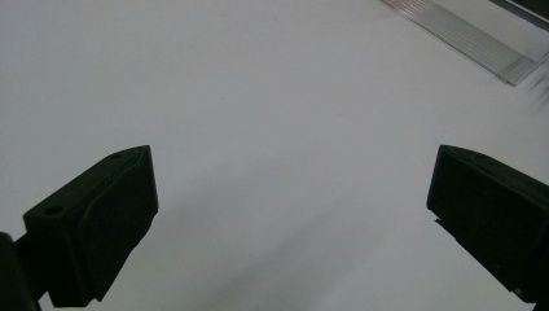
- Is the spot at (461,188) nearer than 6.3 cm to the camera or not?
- No.
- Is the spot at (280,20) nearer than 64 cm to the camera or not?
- Yes.
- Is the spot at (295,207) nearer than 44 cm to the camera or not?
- Yes.
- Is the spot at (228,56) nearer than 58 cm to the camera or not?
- Yes.
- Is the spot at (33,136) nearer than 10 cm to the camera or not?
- No.
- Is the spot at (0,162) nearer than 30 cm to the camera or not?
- Yes.
